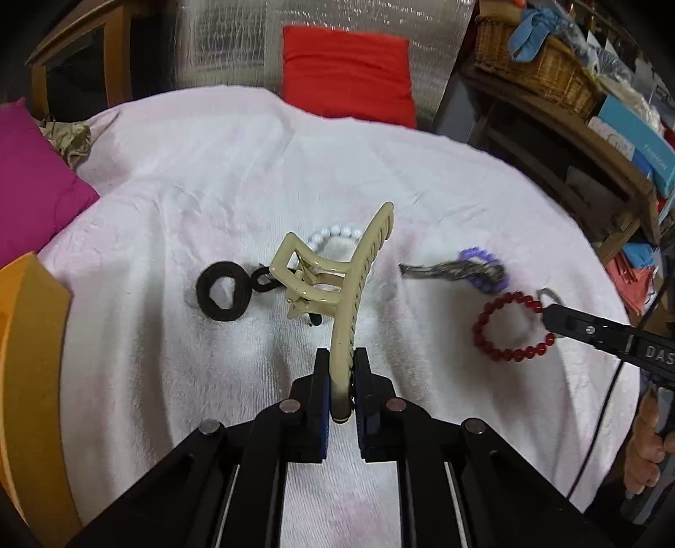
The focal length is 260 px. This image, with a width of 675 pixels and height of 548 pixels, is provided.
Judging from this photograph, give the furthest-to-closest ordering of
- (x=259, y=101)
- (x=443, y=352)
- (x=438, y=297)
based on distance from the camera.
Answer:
(x=259, y=101)
(x=438, y=297)
(x=443, y=352)

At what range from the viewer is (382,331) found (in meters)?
0.175

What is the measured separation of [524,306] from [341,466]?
0.708ft

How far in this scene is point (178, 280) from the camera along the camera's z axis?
168 mm

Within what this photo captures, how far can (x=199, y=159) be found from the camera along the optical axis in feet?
0.990

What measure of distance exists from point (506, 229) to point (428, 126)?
0.807 m

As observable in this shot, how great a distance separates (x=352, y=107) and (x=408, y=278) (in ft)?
1.900

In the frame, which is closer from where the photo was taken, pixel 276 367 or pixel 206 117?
pixel 276 367

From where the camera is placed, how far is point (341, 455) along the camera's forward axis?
0.123 metres

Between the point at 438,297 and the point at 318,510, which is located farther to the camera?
the point at 438,297

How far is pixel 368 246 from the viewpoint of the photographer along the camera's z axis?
13.8 centimetres

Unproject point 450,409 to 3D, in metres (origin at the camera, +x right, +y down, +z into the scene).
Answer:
(0.074, 0.079, 0.145)

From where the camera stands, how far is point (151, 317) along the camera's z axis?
147 mm

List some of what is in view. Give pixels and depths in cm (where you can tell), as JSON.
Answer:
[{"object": "pale towel", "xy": [211, 177], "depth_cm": 26.6}, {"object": "black hair tie", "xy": [222, 293]}, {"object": "white bead bracelet", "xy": [333, 234]}]

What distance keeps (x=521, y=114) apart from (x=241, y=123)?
102.7 cm

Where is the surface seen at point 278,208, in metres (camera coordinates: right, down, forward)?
(-0.057, -0.079, 0.238)

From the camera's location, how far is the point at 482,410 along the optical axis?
0.145 meters

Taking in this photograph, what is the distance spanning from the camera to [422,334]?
17.5cm
